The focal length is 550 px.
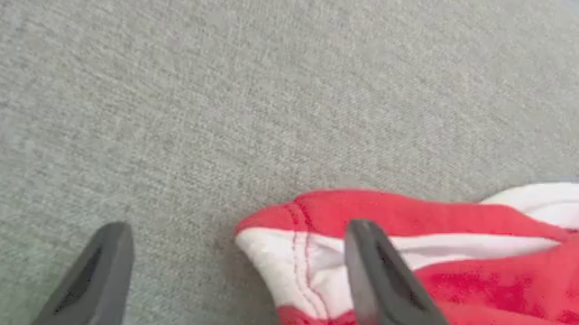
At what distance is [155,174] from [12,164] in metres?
0.032

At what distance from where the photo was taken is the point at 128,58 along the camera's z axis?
0.134 metres

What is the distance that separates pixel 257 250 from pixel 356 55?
8.7 centimetres

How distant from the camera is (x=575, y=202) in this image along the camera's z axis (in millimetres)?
213

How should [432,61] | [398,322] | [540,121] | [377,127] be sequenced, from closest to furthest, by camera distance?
[398,322], [377,127], [432,61], [540,121]

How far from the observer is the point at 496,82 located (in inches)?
9.07

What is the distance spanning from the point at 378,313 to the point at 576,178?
17.9 cm

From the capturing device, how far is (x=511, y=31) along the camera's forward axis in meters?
0.258

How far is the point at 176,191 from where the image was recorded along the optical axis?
12.9 centimetres

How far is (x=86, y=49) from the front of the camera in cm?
12.9

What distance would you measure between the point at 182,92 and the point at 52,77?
3.3 centimetres

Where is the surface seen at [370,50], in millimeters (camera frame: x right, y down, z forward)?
(26, -37, 191)

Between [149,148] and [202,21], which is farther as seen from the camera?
[202,21]

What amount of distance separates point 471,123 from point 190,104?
4.44 inches

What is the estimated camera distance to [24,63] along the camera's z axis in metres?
0.118

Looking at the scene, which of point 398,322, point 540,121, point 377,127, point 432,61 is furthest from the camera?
point 540,121

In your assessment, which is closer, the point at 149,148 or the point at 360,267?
the point at 360,267

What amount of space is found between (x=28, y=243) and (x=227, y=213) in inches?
1.87

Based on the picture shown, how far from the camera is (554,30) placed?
0.290 meters

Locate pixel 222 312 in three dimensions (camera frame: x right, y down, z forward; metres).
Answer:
(-0.015, 0.034, 0.124)

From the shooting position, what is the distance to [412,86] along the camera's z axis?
0.645 ft

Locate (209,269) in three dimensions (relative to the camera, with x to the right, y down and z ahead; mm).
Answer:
(-19, 25, 126)

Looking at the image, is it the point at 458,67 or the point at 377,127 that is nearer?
the point at 377,127
